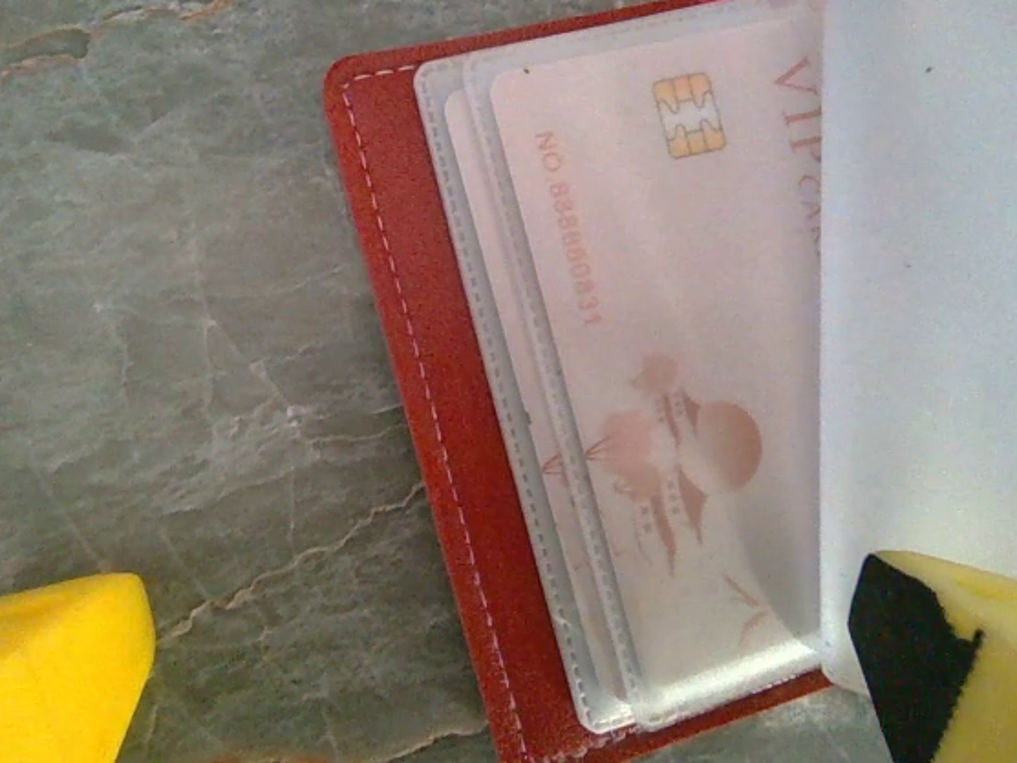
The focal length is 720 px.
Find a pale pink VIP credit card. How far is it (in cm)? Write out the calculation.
Location: (664, 160)
Edge pixels: (651, 44), (777, 677)
Apparent span = √((777 − 651)² + (677 − 44)²) = 645 px
Actual span ≈ 9.2 cm
Depth = focal length × actual span ÷ apparent span = 720 × 9.2 ÷ 645 = 10.3 cm
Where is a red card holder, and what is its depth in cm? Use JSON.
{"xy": [372, 108], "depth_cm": 10.1}
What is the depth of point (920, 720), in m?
0.080
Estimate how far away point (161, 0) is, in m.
0.103
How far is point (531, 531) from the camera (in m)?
0.100
